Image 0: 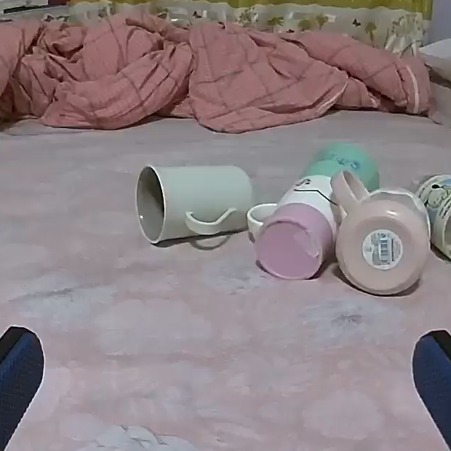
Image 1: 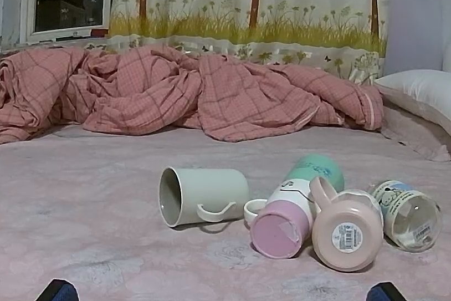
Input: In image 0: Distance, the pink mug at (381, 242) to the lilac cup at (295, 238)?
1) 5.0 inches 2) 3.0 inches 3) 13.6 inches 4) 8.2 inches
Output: 2
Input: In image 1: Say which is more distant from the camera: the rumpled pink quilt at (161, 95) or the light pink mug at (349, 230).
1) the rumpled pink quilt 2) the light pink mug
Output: 1
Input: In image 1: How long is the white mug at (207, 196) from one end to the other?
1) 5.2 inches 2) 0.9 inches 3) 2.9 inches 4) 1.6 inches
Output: 1
